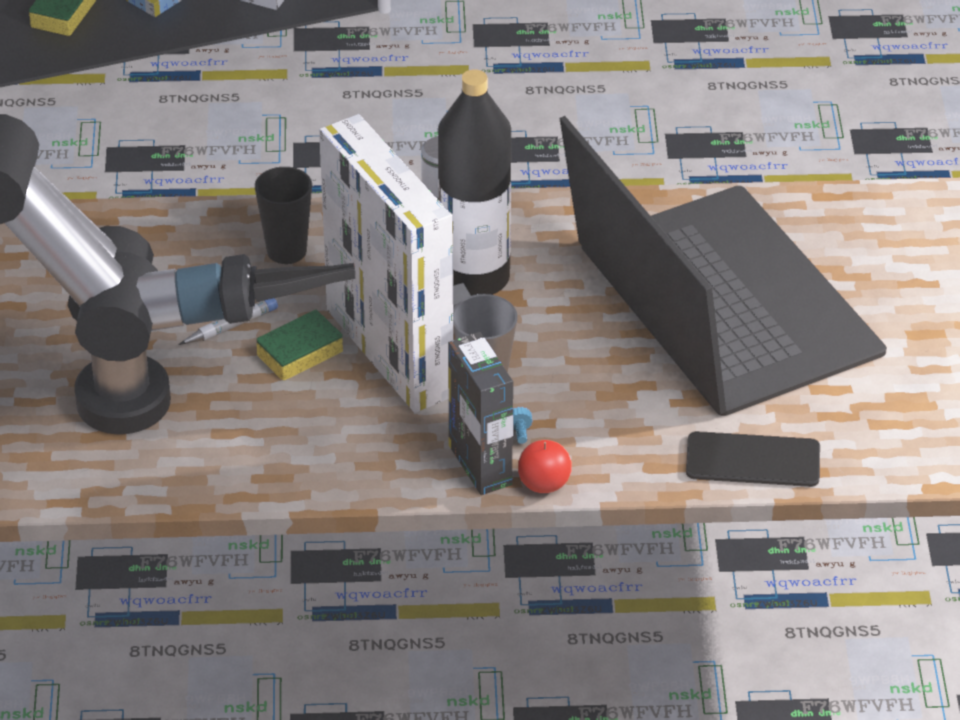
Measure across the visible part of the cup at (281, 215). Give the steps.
Physical span: about 6.0 cm
Endpoints: (260, 215), (309, 215)
Span in pixels = 309 - 260 = 49 px
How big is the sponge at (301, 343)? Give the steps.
Physical span: about 9.6 cm
Endpoints: (264, 362), (335, 327)
Span in pixels = sqrt((335 - 264)^2 + (362 - 327)^2) = 79 px
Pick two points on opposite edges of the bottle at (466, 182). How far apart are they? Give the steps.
Physical span: about 8.6 cm
Endpoints: (438, 182), (510, 182)
Span in pixels = 510 - 438 = 72 px
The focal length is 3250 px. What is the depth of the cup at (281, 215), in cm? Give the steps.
Distance from the camera = focal length * physical span / span in pixels = 3250 * 6.0 / 49 = 398.0 cm
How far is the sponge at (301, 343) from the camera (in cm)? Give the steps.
Distance from the camera = focal length * physical span / span in pixels = 3250 * 9.6 / 79 = 394.9 cm
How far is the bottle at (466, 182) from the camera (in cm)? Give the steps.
Distance from the camera = focal length * physical span / span in pixels = 3250 * 8.6 / 72 = 388.2 cm
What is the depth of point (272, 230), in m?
4.007
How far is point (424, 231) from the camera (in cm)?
367.1
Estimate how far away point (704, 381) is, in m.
3.844
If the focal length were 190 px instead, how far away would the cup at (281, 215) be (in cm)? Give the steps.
Distance from the camera = focal length * physical span / span in pixels = 190 * 6.0 / 49 = 23.3 cm
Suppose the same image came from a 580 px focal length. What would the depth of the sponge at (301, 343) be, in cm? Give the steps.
Distance from the camera = focal length * physical span / span in pixels = 580 * 9.6 / 79 = 70.5 cm
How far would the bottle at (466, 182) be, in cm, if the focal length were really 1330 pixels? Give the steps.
Distance from the camera = focal length * physical span / span in pixels = 1330 * 8.6 / 72 = 158.9 cm
